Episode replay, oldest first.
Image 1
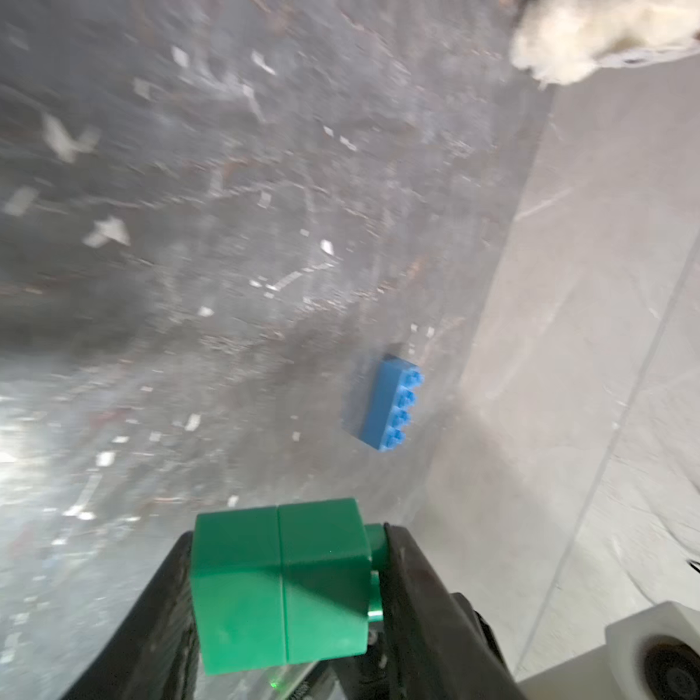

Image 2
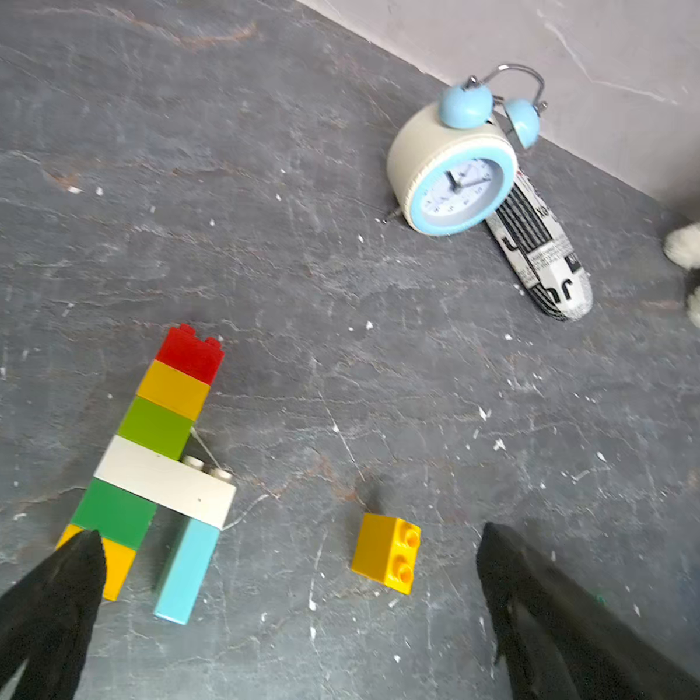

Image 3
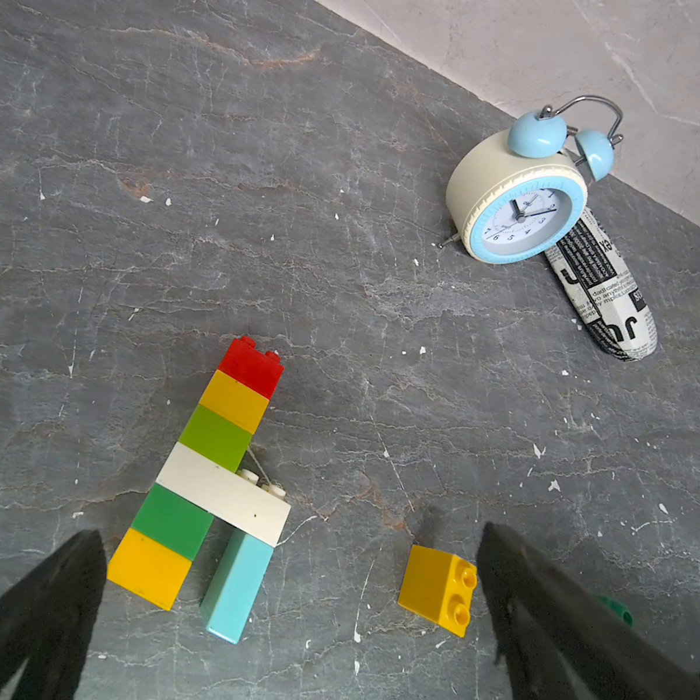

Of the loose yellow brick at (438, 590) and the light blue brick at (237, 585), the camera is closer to the light blue brick.
